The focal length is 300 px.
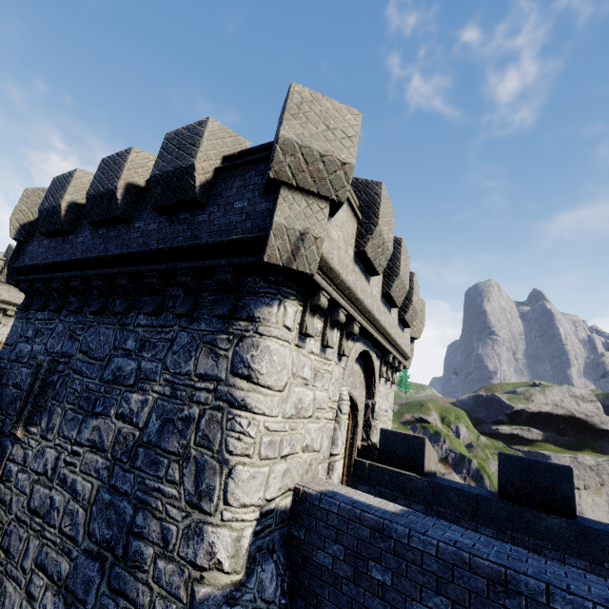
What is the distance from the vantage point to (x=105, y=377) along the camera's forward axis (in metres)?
6.45

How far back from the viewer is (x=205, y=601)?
401 cm

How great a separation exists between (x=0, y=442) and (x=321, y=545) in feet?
26.7

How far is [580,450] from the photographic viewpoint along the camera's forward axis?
200 ft

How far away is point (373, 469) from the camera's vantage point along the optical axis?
8.59 meters

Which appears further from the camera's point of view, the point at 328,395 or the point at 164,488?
the point at 328,395

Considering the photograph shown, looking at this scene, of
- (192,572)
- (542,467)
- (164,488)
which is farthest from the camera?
(542,467)

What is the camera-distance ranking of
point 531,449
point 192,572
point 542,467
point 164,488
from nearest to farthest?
point 192,572 < point 164,488 < point 542,467 < point 531,449

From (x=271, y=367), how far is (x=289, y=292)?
1342 mm

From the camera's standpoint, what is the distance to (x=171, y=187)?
6.09m

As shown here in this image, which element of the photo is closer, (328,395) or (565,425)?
(328,395)

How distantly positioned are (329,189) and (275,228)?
3.88 feet

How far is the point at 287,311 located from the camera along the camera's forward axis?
531 centimetres

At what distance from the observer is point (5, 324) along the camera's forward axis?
16781 millimetres

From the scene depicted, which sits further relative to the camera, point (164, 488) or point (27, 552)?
point (27, 552)

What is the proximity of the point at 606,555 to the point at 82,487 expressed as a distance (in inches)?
386

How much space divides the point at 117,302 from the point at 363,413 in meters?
7.79

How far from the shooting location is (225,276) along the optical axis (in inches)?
208

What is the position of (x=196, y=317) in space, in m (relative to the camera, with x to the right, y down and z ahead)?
(-2.06, 0.24, 5.80)

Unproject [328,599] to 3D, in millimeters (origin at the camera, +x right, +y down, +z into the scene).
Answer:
(362, 4412, 4547)

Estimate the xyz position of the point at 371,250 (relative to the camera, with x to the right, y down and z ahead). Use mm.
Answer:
(1514, -1213, 6871)

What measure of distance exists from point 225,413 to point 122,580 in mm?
2909

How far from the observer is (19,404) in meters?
7.41
